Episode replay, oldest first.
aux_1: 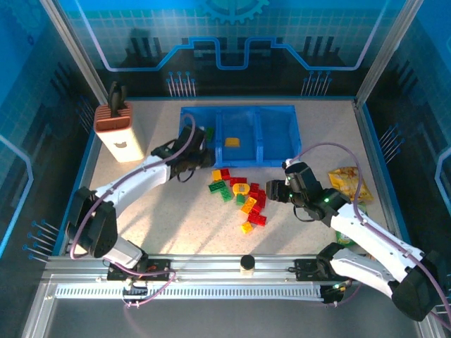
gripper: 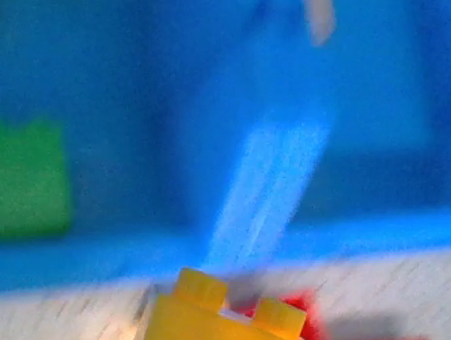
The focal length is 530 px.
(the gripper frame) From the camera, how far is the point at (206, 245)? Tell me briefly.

About 6.7 inches.

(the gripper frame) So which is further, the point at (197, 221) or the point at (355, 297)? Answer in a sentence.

My answer is the point at (355, 297).

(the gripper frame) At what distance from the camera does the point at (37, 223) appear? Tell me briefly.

Close to 7.2 inches.

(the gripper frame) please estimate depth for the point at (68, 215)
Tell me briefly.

7.3 inches from the camera.

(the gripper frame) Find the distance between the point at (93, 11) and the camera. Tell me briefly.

Depth: 9.5 inches.

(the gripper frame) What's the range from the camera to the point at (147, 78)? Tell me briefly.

Approximately 9.4 inches.

